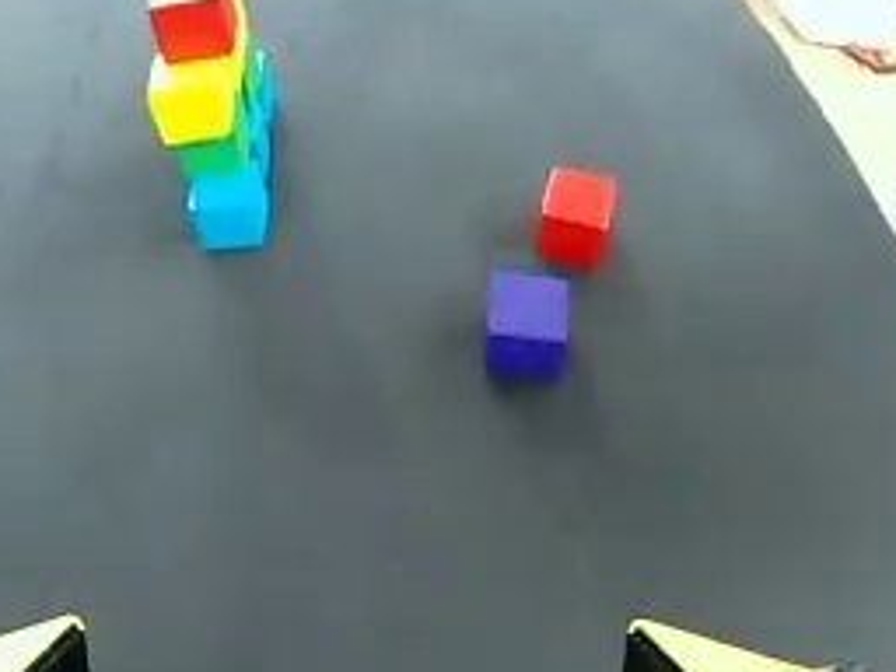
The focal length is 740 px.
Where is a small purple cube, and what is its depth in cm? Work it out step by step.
Location: (523, 295)
Edges: (528, 274), (528, 376)
Size in the image = 376 - 274 = 102 px
Actual size ~ 4.0 cm
Distance from the camera = focal length * actual size / size in the image = 740 * 4.0 / 102 = 29.0 cm
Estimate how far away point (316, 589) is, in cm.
25.9
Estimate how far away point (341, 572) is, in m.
0.262
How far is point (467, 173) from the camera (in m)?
0.357
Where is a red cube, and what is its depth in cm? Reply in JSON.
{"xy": [579, 197], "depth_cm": 30.4}
